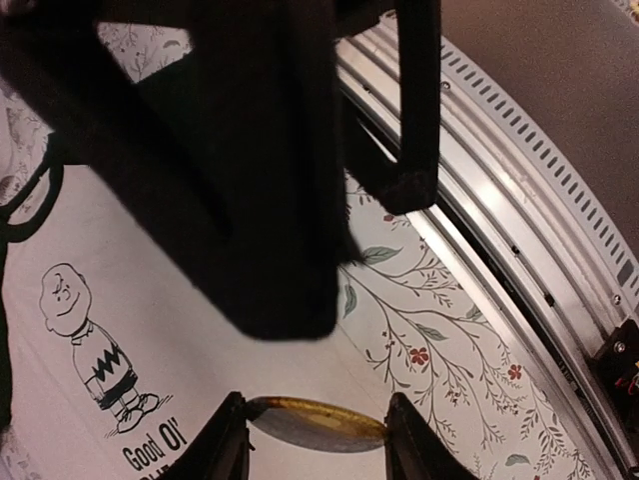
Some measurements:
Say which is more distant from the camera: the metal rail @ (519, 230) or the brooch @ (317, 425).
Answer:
The metal rail.
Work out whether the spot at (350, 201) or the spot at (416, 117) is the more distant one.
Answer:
The spot at (350, 201).
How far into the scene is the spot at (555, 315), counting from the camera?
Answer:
Approximately 25.5cm.
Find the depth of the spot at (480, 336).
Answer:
Approximately 26.0cm.
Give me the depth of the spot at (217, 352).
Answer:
Approximately 28.8cm.
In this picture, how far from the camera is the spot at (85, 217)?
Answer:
Approximately 33.6cm.
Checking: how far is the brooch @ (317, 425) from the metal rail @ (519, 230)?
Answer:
Approximately 27.1cm.
